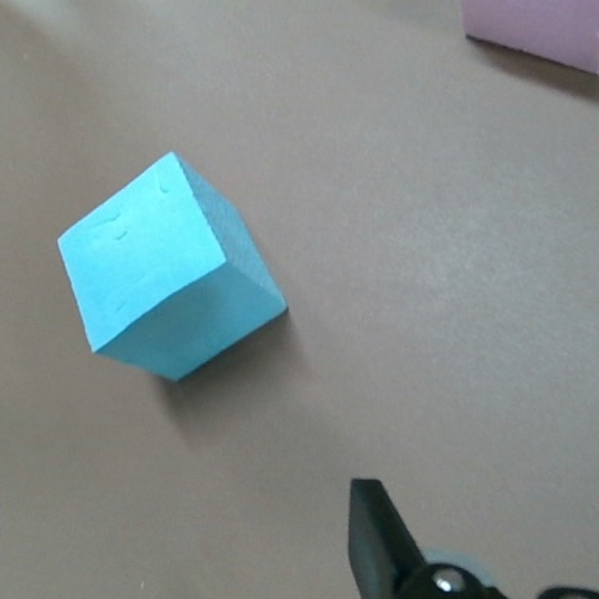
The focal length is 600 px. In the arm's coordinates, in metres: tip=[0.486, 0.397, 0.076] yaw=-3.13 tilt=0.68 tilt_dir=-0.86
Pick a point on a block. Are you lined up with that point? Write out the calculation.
Block: at (171, 281)
Where the gripper would land if it went straight down: (292, 495)
Error right in the picture ≈ -0.020 m
Error up in the picture ≈ 0.074 m
Picture right, in the arm's axes = (cos(yaw), sin(yaw)) = (cos(-3.13), sin(-3.13)) = (-1.000, -0.012)
Picture up, in the arm's axes = (-sin(yaw), cos(yaw)) = (0.012, -1.000)
Move = error right × picture right + error up × picture up = -0.020 × (-1.000, -0.012) + 0.074 × (0.012, -1.000) = (0.021, -0.074) m
Goal = tip + move = (0.486, 0.397) + (0.021, -0.074) = (0.507, 0.323) m
Distance to move = √(0.021² + (-0.074)²) = 0.077 m
Lined up (within 0.02 m)? 0.077 ≥ 0.02, so no
